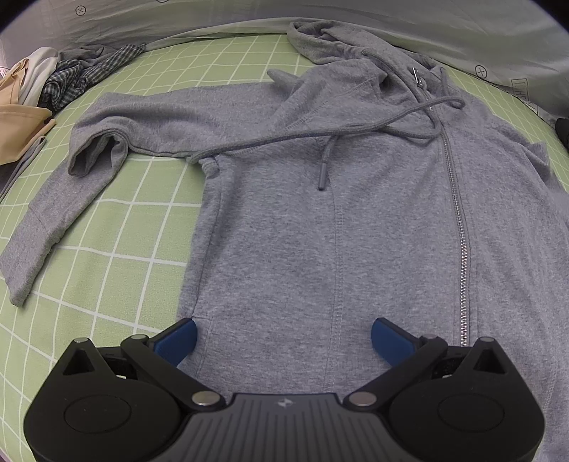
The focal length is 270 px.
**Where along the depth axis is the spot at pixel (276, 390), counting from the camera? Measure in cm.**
13.1cm.

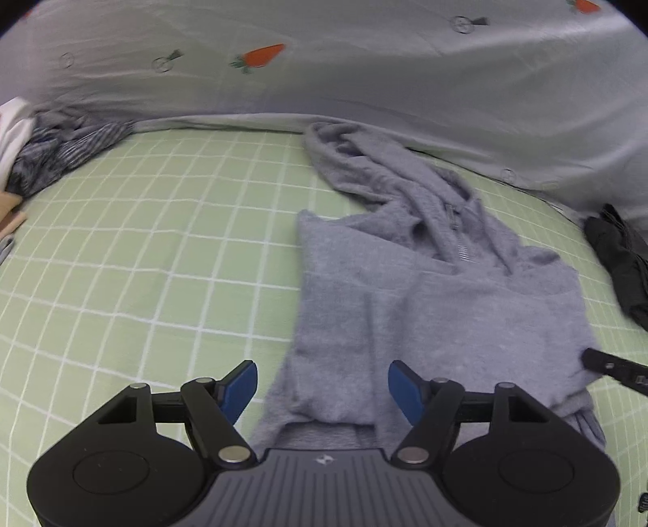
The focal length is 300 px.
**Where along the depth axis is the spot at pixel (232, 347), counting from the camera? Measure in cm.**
20.5cm.

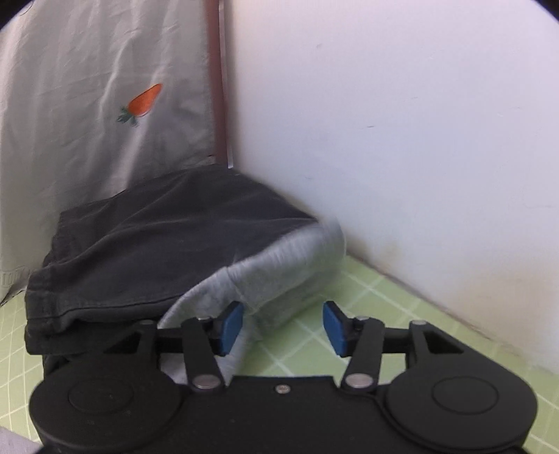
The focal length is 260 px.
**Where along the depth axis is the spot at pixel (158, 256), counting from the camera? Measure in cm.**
19.6cm.

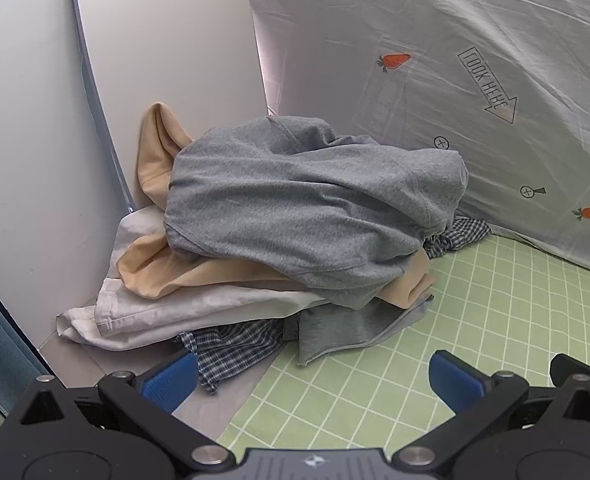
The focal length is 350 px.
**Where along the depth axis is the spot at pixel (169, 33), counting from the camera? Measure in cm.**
48.6cm.

